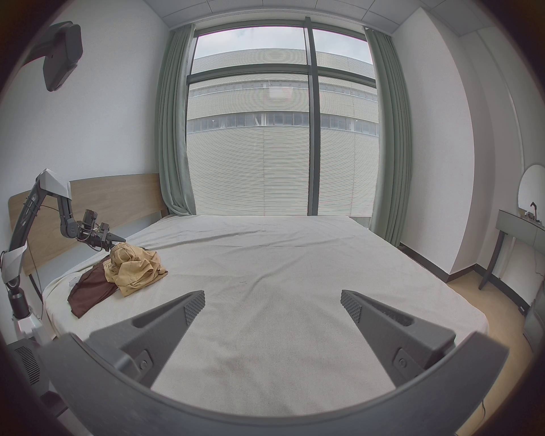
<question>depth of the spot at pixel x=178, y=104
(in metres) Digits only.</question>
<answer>1.11</answer>
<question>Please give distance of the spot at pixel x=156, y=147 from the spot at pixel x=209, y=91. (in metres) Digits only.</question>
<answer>0.84</answer>
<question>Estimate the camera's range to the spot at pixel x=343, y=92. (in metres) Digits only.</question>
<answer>1.20</answer>
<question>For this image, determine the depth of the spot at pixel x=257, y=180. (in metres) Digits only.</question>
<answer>1.52</answer>
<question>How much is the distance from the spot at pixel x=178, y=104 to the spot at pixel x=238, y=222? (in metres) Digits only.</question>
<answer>1.38</answer>
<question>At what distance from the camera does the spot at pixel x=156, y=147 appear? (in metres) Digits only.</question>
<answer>1.21</answer>
